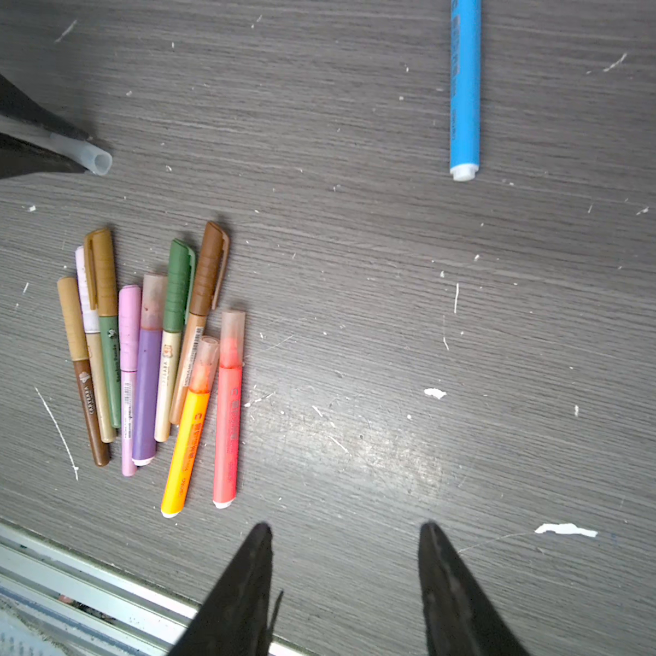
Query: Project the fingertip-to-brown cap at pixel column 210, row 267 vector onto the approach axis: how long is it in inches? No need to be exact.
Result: 7 inches
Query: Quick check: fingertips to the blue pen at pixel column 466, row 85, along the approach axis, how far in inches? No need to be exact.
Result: 7 inches
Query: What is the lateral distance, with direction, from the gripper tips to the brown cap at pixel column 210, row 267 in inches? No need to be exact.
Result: left: 4 inches
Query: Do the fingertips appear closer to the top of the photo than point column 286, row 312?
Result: no
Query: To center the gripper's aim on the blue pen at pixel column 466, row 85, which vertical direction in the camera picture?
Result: up
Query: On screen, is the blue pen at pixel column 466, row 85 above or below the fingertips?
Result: above
